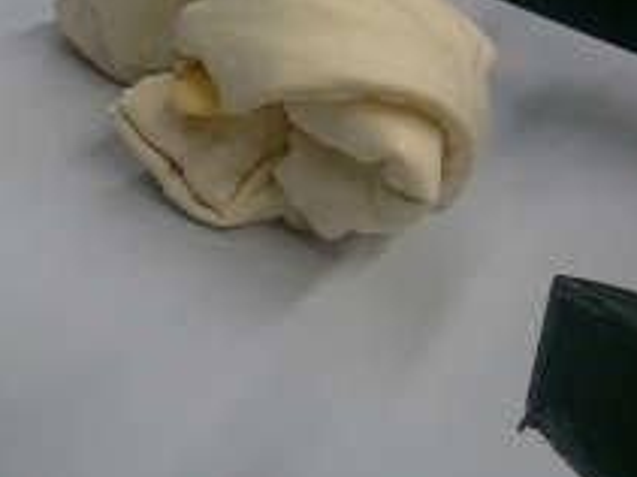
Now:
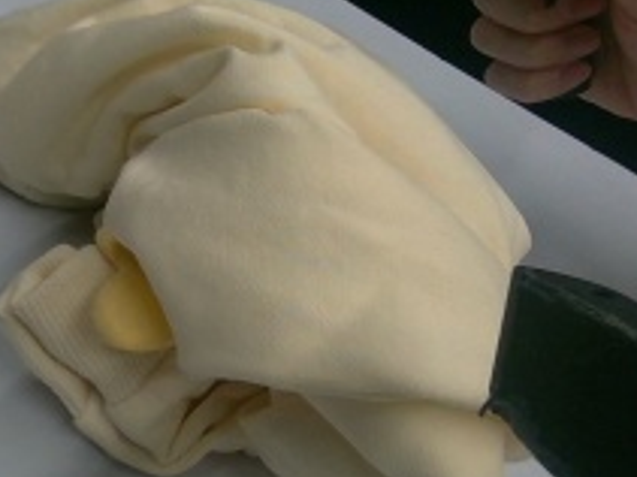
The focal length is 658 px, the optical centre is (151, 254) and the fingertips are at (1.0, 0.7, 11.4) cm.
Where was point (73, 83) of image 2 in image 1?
out of view
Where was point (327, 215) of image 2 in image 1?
out of view
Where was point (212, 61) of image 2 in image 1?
out of view
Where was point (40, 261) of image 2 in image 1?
[136, 84]
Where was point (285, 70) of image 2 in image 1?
out of view
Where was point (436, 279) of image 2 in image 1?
[380, 31]
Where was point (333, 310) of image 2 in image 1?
[310, 47]
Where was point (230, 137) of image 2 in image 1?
out of view
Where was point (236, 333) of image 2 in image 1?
[253, 71]
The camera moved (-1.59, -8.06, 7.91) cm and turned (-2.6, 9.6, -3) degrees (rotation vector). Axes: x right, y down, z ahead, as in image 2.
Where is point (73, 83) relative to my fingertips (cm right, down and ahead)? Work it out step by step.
In image 1: out of view, so can't triangulate
Estimated depth ≈ 17.9 cm
Right of the camera = (x - centre x) * depth / focal length = (73 - 151) * 17.9 / 658 = -2.1 cm
Down from the camera = (y - centre y) * depth / focal length = (83 - 254) * 17.9 / 658 = -4.7 cm
From the fingertips = (right, down, depth) - fingertips = (-2.1, -4.7, 17.9) - (1.0, 0.7, 11.4) = (-3.1, -5.4, 6.5) cm
Is that point where the fingertips would close? no
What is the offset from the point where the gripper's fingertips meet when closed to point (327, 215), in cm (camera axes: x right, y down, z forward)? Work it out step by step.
In image 1: out of view, so can't triangulate
Estimated depth ≈ 12.8 cm
Right of the camera = (x - centre x) * depth / focal length = (327 - 151) * 12.8 / 658 = 3.4 cm
Down from the camera = (y - centre y) * depth / focal length = (215 - 254) * 12.8 / 658 = -0.8 cm
From the fingertips = (right, down, depth) - fingertips = (3.4, -0.8, 12.8) - (1.0, 0.7, 11.4) = (2.4, -1.5, 1.4) cm
Is that point where the fingertips would close? no
